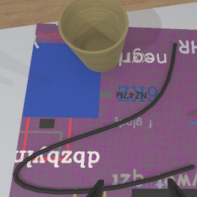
| depth of the cup at [94, 30] | 32.9 cm |
| the spot at pixel [187, 124] distance from lens | 29.1 cm |
| the spot at pixel [150, 143] camera range | 29.0 cm |
